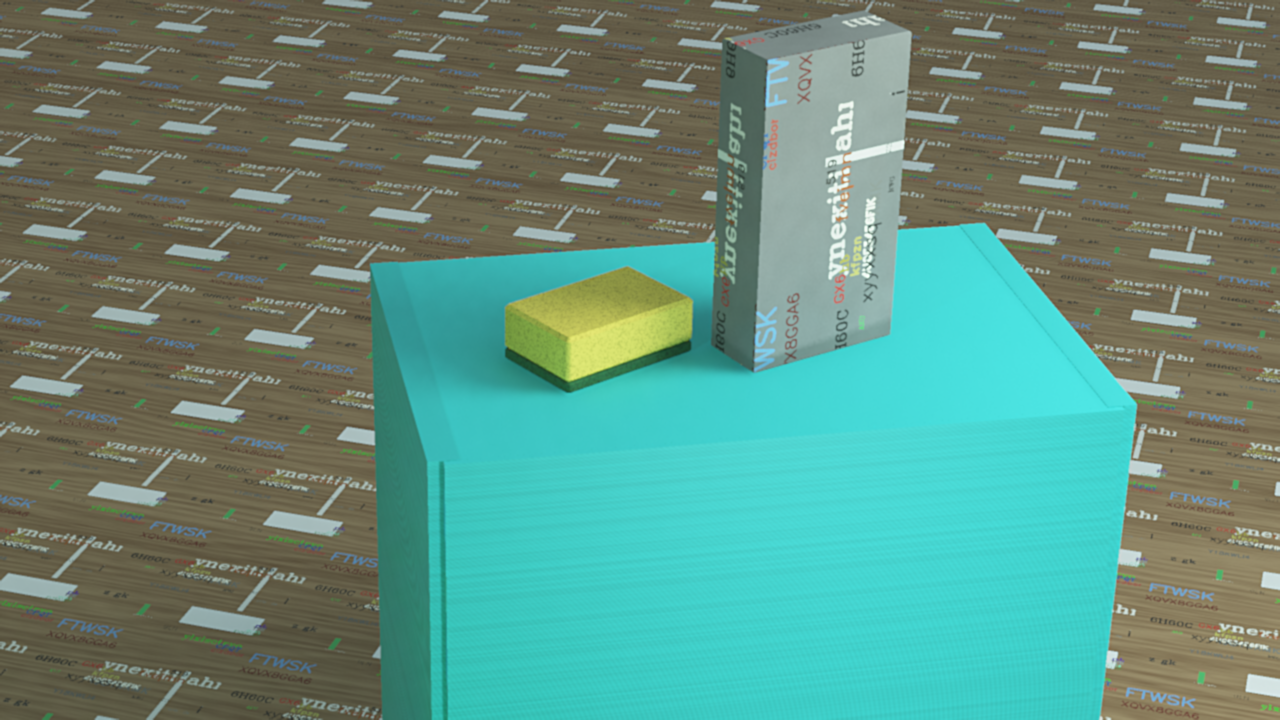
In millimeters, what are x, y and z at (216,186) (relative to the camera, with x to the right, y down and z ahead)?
(-463, -190, 2830)

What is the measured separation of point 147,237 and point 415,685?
138.0cm

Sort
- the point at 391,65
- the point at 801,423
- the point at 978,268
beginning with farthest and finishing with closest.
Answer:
the point at 391,65, the point at 978,268, the point at 801,423

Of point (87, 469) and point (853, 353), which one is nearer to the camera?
point (853, 353)

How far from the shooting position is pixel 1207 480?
2.271 metres

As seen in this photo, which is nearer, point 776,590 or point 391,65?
point 776,590

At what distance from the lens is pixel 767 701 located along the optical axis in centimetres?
138.0

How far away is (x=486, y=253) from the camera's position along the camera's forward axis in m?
2.682

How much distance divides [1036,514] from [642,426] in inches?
8.57

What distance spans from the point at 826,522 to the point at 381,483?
308mm

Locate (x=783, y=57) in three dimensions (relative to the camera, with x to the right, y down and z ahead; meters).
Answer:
(0.072, -0.152, 1.303)

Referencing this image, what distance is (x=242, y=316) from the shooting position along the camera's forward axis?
253.2cm

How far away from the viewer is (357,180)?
2.854 metres

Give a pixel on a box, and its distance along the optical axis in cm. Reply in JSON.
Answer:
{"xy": [808, 188], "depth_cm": 134.6}

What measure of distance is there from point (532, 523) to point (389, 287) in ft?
0.726

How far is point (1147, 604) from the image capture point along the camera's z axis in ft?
6.825

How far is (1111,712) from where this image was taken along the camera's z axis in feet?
6.363

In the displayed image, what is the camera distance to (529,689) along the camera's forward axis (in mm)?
1344
